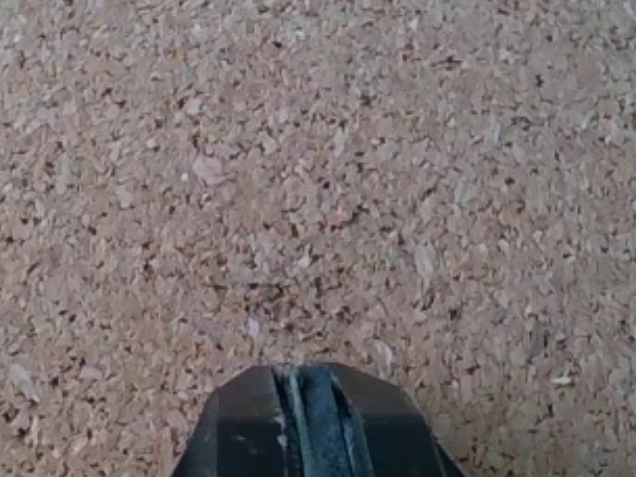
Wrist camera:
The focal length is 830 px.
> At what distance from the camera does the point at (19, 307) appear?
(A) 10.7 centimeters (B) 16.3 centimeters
A
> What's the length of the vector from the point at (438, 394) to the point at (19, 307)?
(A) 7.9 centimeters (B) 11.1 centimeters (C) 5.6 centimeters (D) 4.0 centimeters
C
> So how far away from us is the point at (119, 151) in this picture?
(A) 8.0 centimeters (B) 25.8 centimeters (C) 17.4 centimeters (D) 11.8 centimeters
D
